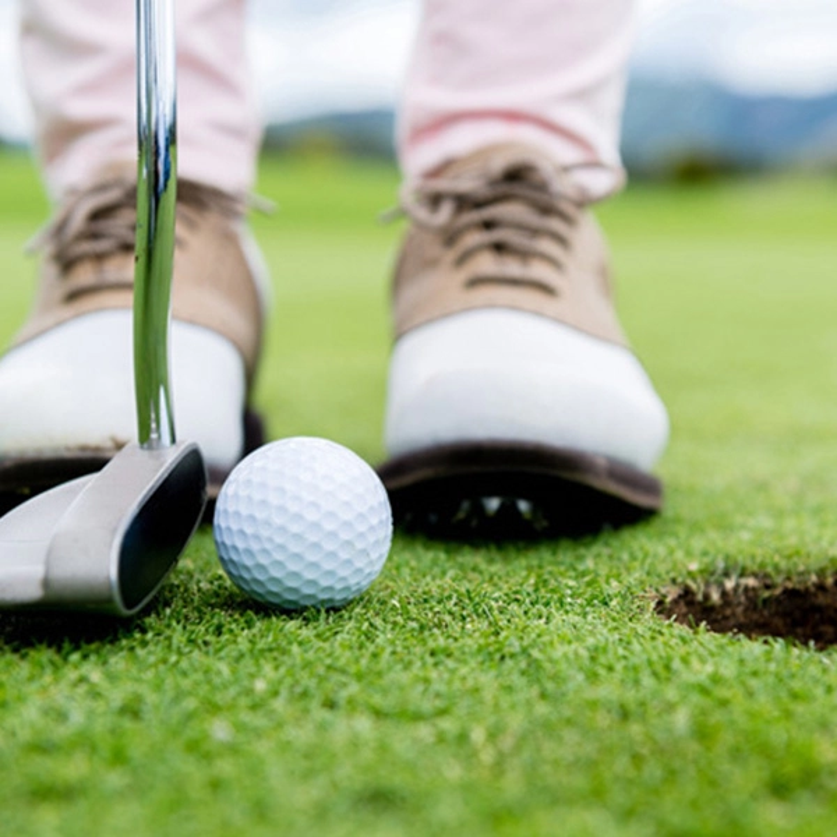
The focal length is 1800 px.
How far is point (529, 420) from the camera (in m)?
0.563
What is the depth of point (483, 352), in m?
0.582
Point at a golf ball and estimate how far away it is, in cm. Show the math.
Position in the image: (303, 523)
Edges: (214, 522), (391, 526)
Apparent size = √((391 − 214)² + (526 − 522)²) = 177 px
True size ≈ 5.0 cm
Distance = focal length × true size / apparent size = 1800 × 5.0 / 177 = 50.8 cm
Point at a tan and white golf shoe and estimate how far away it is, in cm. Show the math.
Position in the image: (514, 360)
Edges: (483, 151), (539, 533)
Apparent size = √((539 − 483)² + (533 − 151)²) = 386 px
True size ≈ 12.6 cm
Distance = focal length × true size / apparent size = 1800 × 12.6 / 386 = 58.8 cm
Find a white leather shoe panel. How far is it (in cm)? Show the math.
Position in the image: (522, 389)
Edges: (391, 373), (664, 409)
Apparent size = √((664 − 391)² + (409 − 373)²) = 275 px
True size ≈ 8.8 cm
Distance = focal length × true size / apparent size = 1800 × 8.8 / 275 = 57.6 cm
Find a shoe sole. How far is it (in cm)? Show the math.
Position in the image: (514, 491)
Edges: (385, 486), (661, 494)
Apparent size = √((661 − 385)² + (494 − 486)²) = 276 px
True size ≈ 8.6 cm
Distance = focal length × true size / apparent size = 1800 × 8.6 / 276 = 56.1 cm
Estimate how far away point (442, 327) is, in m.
0.603
